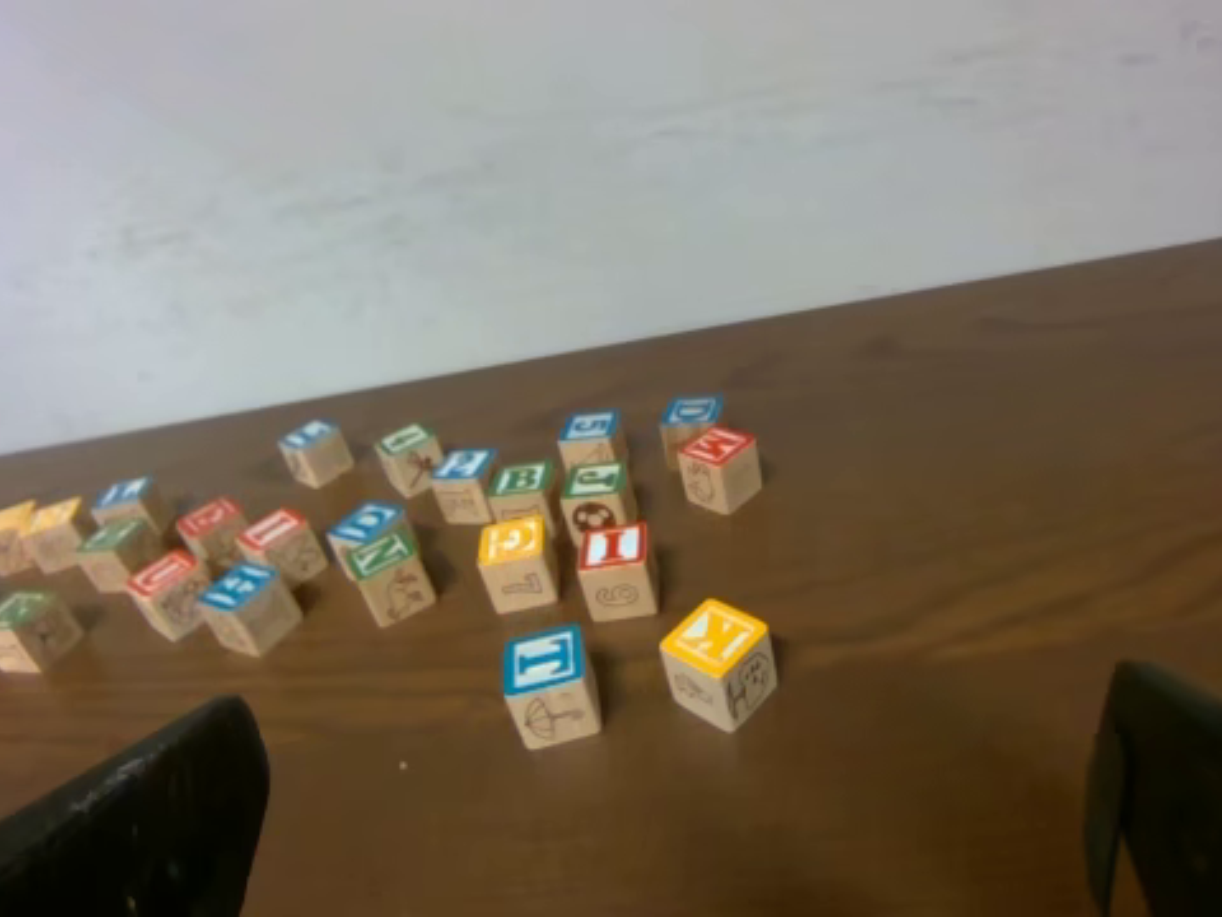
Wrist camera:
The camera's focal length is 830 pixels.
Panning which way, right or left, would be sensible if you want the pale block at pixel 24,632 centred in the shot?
left
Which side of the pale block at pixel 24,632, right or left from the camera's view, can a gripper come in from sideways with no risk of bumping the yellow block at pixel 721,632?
left
